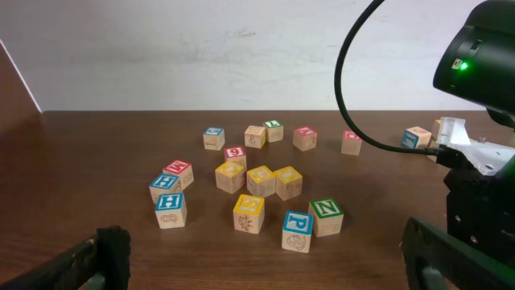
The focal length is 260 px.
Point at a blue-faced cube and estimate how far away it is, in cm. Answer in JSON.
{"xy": [170, 205], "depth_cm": 30.6}
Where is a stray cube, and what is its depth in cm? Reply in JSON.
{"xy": [298, 228], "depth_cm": 27.7}
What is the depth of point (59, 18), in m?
0.548
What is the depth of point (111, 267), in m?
0.080
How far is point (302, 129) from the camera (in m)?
0.470
